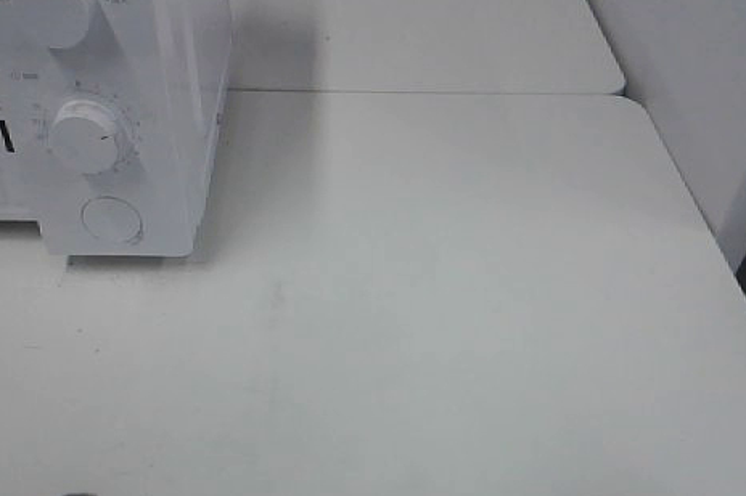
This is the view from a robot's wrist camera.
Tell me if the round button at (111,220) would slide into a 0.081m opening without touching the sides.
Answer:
yes
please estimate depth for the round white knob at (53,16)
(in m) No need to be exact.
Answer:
0.38m
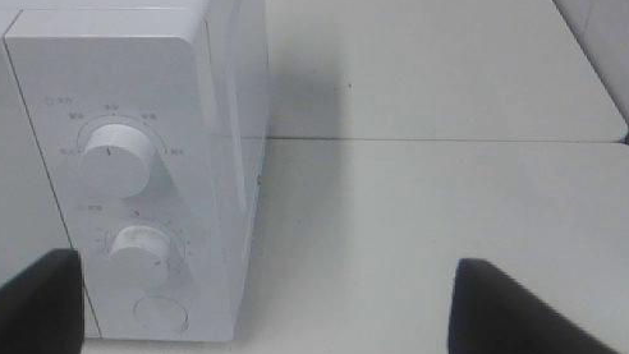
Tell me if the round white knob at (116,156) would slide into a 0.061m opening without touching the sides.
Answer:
yes
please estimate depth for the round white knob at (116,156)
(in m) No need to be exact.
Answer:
0.32m
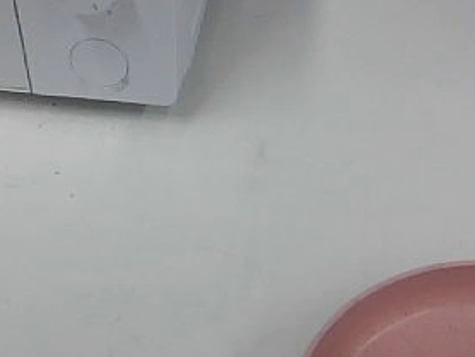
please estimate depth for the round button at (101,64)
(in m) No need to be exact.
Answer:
0.50m
